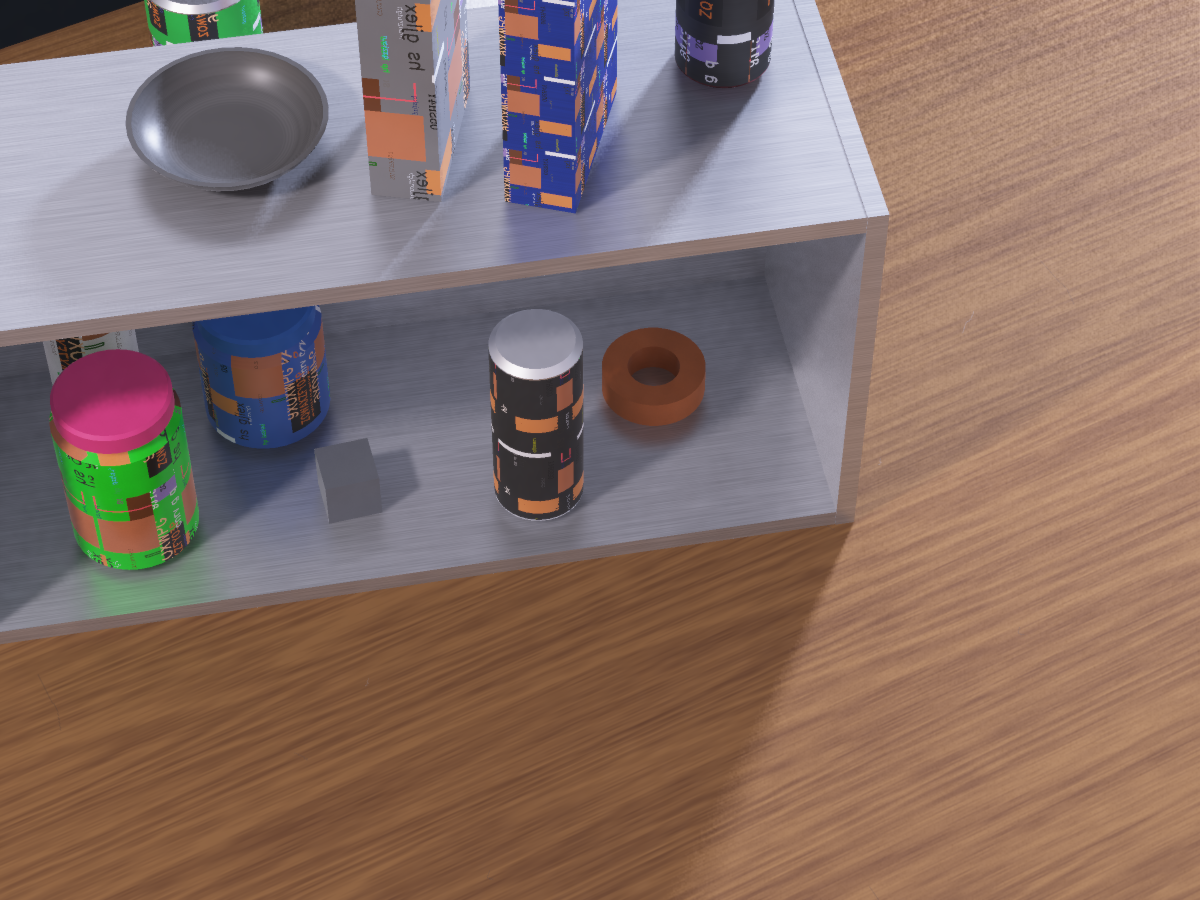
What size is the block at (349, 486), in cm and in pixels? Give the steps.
Actual size ≈ 4.5 cm
Edges: (340, 443), (356, 517)
Size in pixels = √((356 − 340)² + (517 − 443)²) = 76 px
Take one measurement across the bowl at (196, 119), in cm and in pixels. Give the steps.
Actual size ≈ 10.6 cm
Edges: (126, 119), (327, 119)
Size in pixels = 327 − 126 = 201 px
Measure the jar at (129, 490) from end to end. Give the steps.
Actual size ≈ 13.2 cm
Edges: (102, 351), (145, 567)
Size in pixels = √((145 − 102)² + (567 − 351)²) = 220 px
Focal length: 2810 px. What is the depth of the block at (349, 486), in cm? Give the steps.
Depth = focal length × actual size / size in pixels = 2810 × 4.5 / 76 = 166.4 cm
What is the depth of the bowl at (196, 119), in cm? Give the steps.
Depth = focal length × actual size / size in pixels = 2810 × 10.6 / 201 = 148.2 cm
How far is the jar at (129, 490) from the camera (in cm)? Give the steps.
Depth = focal length × actual size / size in pixels = 2810 × 13.2 / 220 = 168.6 cm
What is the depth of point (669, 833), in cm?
153.1
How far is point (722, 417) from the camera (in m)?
1.71
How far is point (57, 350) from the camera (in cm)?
160.9
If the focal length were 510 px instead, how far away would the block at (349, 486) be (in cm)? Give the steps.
Depth = focal length × actual size / size in pixels = 510 × 4.5 / 76 = 30.2 cm
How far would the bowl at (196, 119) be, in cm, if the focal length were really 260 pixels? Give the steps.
Depth = focal length × actual size / size in pixels = 260 × 10.6 / 201 = 13.7 cm
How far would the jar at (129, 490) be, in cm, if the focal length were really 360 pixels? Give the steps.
Depth = focal length × actual size / size in pixels = 360 × 13.2 / 220 = 21.6 cm
